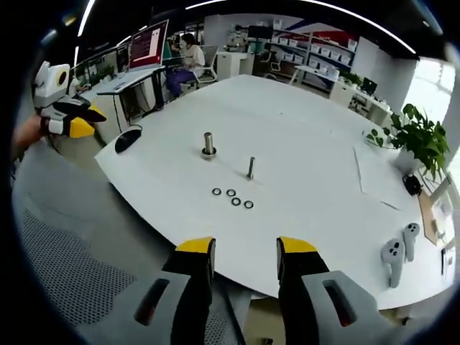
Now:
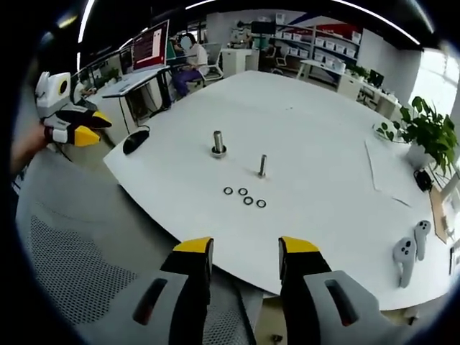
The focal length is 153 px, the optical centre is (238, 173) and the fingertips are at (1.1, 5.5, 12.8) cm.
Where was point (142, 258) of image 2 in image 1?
[134, 258]
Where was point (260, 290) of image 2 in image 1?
[250, 291]
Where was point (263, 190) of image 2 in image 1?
[251, 191]
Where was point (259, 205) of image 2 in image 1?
[246, 206]
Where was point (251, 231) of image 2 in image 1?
[240, 231]
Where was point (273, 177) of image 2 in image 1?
[262, 179]
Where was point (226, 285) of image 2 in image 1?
[215, 287]
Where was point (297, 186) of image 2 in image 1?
[285, 189]
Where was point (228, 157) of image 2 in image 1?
[217, 158]
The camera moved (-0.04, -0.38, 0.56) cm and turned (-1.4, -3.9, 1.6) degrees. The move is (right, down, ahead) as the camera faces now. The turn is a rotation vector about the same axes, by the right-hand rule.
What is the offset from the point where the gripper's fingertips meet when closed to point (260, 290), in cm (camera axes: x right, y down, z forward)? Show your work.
Same point in image 1: (250, 291)
Lens distortion: too large to triangulate
Depth by eye: about 18.5 cm
Right of the camera: about 3.4 cm
Down from the camera: about 18.3 cm
Offset = (right, down, depth) - fingertips = (3.4, 18.3, 18.5) - (1.1, 5.5, 12.8) = (2.3, 12.8, 5.7) cm
Between the fingers? no
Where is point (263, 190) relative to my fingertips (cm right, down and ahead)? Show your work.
Same point in image 1: (251, 191)
Lens distortion: small
Corrected for the turn = (251, 191) rotated by (1.4, 3.9, -1.6) degrees = (262, 187)
Shift in y = 187 - 190 = -3 px, too small to triangulate
Depth by eye: about 30.8 cm
Right of the camera = (x - centre x) * depth / focal length = (263 - 238) * 30.8 / 153 = 5.0 cm
Down from the camera = (y - centre y) * depth / focal length = (190 - 173) * 30.8 / 153 = 3.4 cm
Offset = (right, down, depth) - fingertips = (5.0, 3.4, 30.8) - (1.1, 5.5, 12.8) = (3.9, -2.1, 18.0) cm
Between the fingers? no
